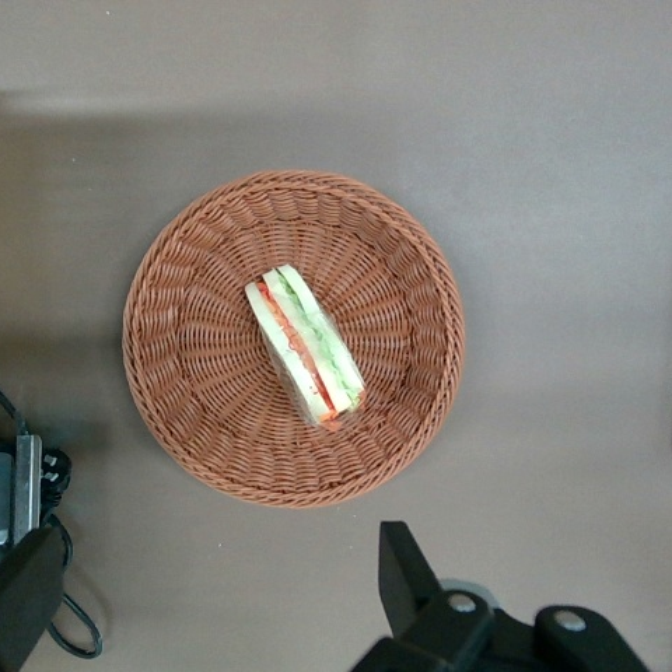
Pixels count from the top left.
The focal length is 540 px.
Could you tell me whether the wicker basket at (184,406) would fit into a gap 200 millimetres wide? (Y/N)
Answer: N
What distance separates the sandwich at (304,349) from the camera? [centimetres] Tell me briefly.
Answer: The sandwich at (304,349) lies at roughly 42.6 centimetres from the camera.
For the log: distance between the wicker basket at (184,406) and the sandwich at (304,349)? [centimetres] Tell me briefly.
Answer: The 3D distance between the wicker basket at (184,406) and the sandwich at (304,349) comes to 14.6 centimetres.
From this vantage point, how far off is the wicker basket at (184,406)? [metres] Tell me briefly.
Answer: The wicker basket at (184,406) appears at a camera distance of 0.504 metres.
